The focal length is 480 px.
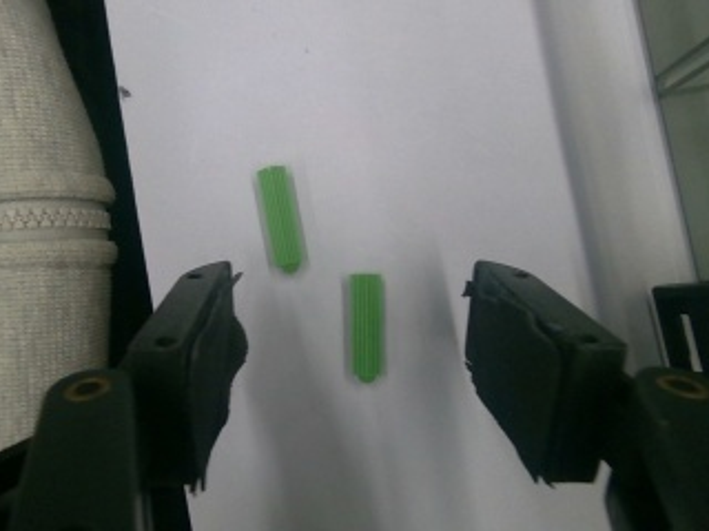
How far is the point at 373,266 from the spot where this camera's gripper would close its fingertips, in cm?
1.1

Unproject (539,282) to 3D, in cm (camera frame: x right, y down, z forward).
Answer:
(3.2, 0.3, 8.7)

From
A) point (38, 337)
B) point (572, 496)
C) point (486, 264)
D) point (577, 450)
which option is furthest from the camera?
point (38, 337)

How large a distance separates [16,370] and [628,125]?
17.8 cm

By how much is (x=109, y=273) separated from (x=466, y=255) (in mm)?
115

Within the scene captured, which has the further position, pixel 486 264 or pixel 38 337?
pixel 38 337

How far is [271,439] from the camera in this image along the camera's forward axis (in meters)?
0.116

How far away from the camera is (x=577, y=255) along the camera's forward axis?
0.120 meters

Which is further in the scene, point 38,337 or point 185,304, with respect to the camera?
point 38,337

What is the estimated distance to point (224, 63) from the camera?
120 mm

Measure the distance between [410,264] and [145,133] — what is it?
7.5 centimetres

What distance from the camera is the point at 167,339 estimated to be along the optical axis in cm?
6.5

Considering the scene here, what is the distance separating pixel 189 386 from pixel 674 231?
0.116m

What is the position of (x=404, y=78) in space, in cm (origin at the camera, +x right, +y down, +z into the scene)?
(1.2, -4.7, 12.1)

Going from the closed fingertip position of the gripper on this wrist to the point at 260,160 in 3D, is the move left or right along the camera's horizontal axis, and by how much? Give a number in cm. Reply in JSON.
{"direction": "left", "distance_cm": 2.2}

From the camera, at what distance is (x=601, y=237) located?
12.0 cm

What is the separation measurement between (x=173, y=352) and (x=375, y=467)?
0.072 m

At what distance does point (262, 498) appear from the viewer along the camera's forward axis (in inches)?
4.54

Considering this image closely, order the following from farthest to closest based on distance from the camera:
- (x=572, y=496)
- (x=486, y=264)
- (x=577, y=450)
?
(x=572, y=496), (x=486, y=264), (x=577, y=450)

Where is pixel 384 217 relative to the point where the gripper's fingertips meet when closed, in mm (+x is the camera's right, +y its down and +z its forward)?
(9, -18, 7)

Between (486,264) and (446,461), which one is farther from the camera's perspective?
(446,461)

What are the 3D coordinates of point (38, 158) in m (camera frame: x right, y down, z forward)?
(-0.095, -0.032, 0.136)

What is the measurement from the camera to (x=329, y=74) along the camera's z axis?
0.121 metres

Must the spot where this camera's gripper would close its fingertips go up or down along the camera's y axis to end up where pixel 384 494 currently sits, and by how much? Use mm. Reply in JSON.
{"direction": "down", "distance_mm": 48}

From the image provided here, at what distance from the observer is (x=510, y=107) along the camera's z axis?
0.121 m

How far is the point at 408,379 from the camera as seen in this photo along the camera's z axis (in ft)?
0.385

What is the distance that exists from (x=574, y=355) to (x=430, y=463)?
6.2 cm
